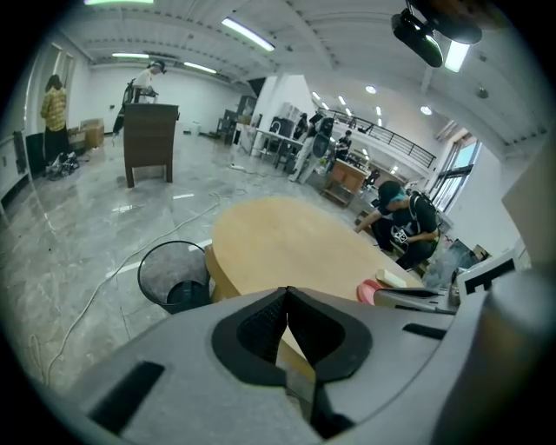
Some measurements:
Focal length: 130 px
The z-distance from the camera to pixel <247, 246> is 26.4 cm.
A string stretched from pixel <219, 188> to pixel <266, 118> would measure 325.2 cm.
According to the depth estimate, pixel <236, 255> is 23.6 cm from the camera.
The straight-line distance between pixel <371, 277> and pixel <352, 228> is 166.0 cm.
